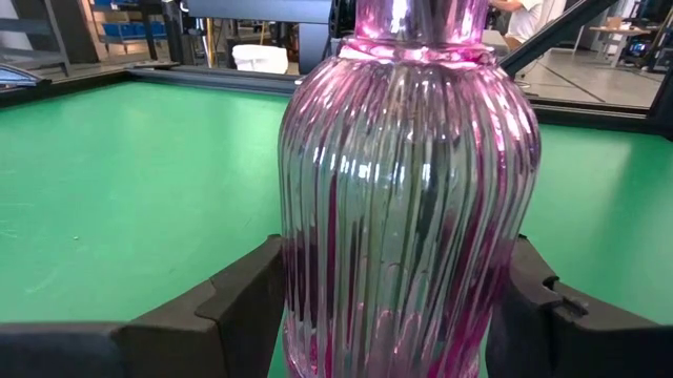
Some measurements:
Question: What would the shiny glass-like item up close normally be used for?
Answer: Holding flowers, as a vase

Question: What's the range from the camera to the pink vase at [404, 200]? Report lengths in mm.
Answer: 68 millimeters

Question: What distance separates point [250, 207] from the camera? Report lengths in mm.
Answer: 213 millimeters

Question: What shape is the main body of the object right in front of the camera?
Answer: Rounded, with vertical ridges

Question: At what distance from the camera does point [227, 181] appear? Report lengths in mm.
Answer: 245 millimeters

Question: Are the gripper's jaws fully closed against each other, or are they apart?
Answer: Open, apart around an object

